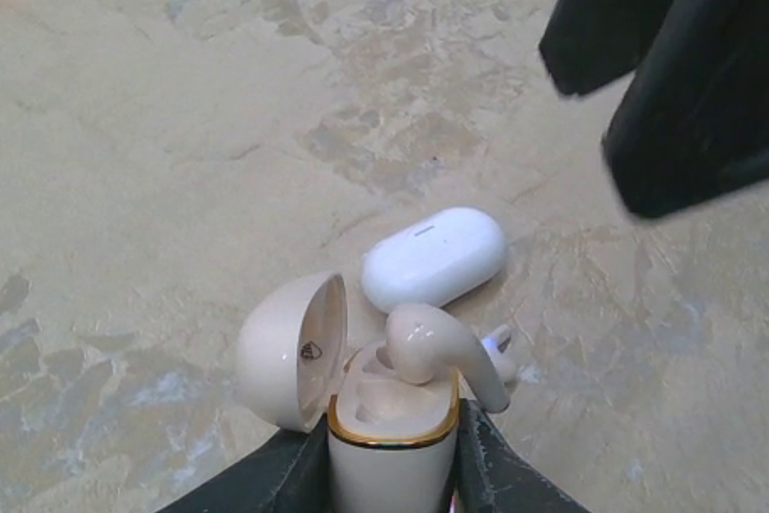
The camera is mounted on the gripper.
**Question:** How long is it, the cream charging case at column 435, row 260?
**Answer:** 6.4 centimeters

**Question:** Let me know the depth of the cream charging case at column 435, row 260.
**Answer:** 27.0 centimeters

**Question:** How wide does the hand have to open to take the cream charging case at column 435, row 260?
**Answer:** 3.6 centimeters

